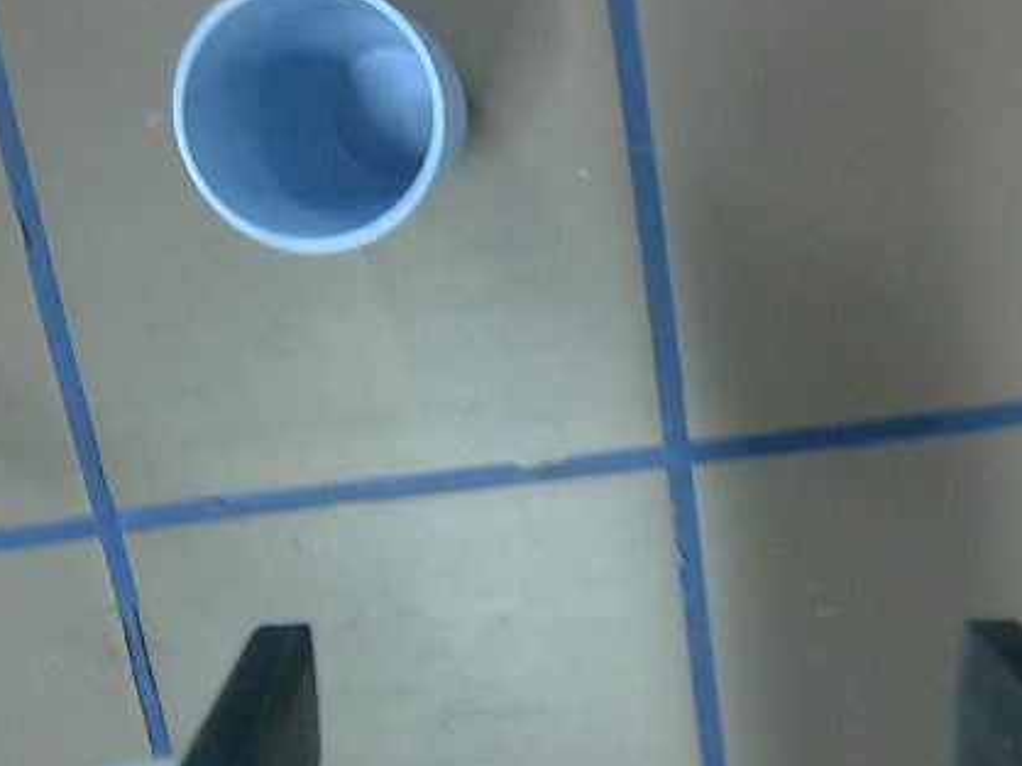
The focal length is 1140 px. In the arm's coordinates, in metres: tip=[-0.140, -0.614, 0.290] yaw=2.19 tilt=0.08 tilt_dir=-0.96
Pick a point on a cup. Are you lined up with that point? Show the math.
Cup: at (319, 106)
Spot straight below the gripper: (658, 327)
Offset right in the picture: about -0.122 m
Offset up in the picture: about 0.083 m
Picture right, in the arm's axes = (cos(yaw), sin(yaw)) = (cos(2.19), sin(2.19)) = (-0.580, 0.814)
Picture up, in the arm's axes = (-sin(yaw), cos(yaw)) = (-0.814, -0.580)
Move = offset right * picture right + offset up * picture up = -0.122 * (-0.580, 0.814) + 0.083 * (-0.814, -0.580) = (0.003, -0.147) m
Goal = tip + move = (-0.140, -0.614) + (0.003, -0.147) = (-0.137, -0.761) m
Length of the move = sqrt(0.003^2 + (-0.147)^2) = 0.147 m
Lined up (within 0.02 m)? 0.147 >= 0.02, so no
